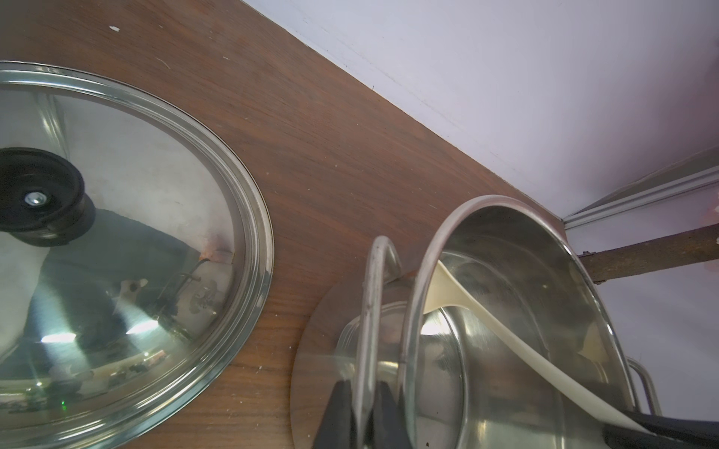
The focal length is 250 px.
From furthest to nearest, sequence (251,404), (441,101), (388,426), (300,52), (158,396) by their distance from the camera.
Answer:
(441,101) → (300,52) → (251,404) → (158,396) → (388,426)

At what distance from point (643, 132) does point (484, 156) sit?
28.1cm

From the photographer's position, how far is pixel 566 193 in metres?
0.651

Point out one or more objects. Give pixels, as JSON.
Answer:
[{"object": "glass lid", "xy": [135, 194]}]

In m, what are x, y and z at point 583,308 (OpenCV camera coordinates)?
(0.201, 0.062, 0.225)

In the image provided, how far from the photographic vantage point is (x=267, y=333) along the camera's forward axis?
0.758 ft

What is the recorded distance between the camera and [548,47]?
381mm

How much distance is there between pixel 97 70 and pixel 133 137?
8.7cm

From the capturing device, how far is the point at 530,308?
247 mm

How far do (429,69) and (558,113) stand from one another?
0.268 meters

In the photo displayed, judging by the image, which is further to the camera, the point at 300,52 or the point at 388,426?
the point at 300,52

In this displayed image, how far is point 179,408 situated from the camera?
0.590 feet

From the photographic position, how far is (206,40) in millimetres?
302

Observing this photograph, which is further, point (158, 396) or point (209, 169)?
point (209, 169)

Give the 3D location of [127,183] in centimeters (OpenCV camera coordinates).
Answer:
(-17.7, -3.7, 19.2)

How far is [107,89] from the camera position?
0.688 ft

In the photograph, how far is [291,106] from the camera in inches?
13.20

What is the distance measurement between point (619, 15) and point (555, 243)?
1.224 feet
